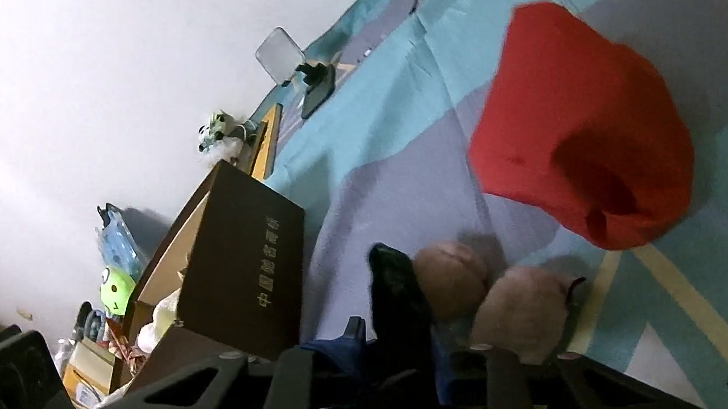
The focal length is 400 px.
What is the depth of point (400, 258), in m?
0.207
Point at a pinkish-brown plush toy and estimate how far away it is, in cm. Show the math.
Location: (450, 271)
Edge pixels: (441, 243), (466, 314)
Span in pixels = √((466 - 441)² + (314 - 243)²) = 75 px
True span ≈ 4.0 cm
Distance = focal length × true span / span in pixels = 400 × 4.0 / 75 = 21.3 cm
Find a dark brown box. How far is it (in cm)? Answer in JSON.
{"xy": [239, 232], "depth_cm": 33.9}
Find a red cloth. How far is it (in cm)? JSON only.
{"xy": [579, 135], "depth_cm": 13.0}
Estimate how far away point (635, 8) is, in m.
0.216
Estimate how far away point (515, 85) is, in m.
0.165
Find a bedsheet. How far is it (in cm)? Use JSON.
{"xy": [718, 313], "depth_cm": 11.9}
